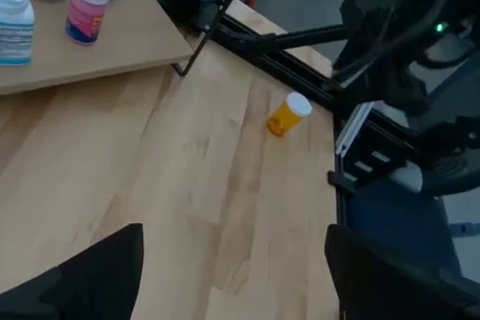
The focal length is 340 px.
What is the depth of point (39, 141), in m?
0.38
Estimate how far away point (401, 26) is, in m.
0.34
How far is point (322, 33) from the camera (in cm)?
56.2
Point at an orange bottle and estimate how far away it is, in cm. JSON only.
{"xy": [288, 115], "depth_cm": 53.9}
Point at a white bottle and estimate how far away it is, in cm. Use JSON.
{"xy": [3, 16], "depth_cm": 30.2}
